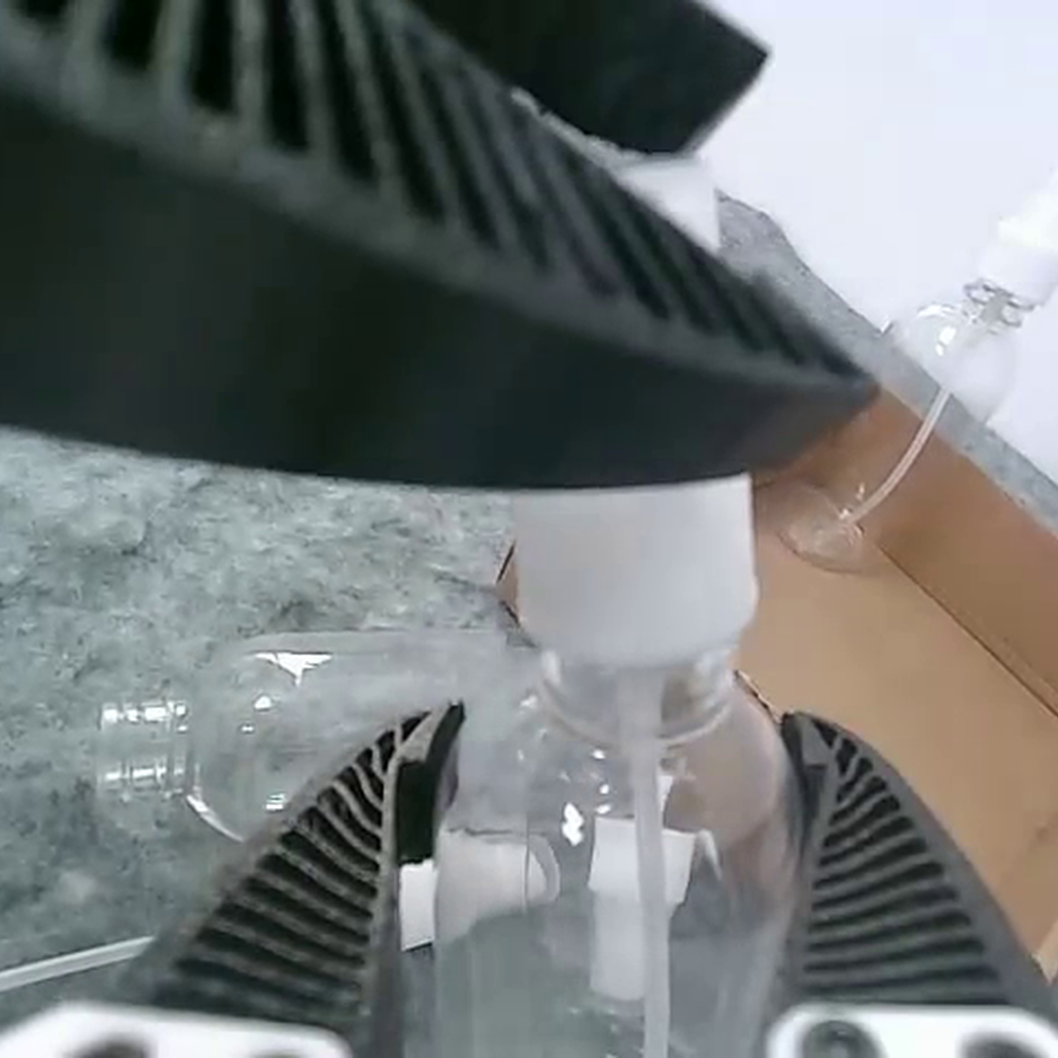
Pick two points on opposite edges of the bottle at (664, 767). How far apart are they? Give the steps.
Actual size ≈ 4.0 cm
Opposite edges: (452, 767), (790, 767)
Apparent size = 790 - 452 = 338 px
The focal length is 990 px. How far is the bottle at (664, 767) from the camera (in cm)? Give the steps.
Distance from the camera = focal length · actual size / apparent size = 990 · 4.0 / 338 = 11.7 cm
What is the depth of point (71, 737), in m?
0.201
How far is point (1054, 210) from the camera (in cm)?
26.9
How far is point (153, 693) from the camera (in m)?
0.214
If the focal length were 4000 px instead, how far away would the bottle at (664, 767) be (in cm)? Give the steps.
Distance from the camera = focal length · actual size / apparent size = 4000 · 4.0 / 338 = 47.3 cm
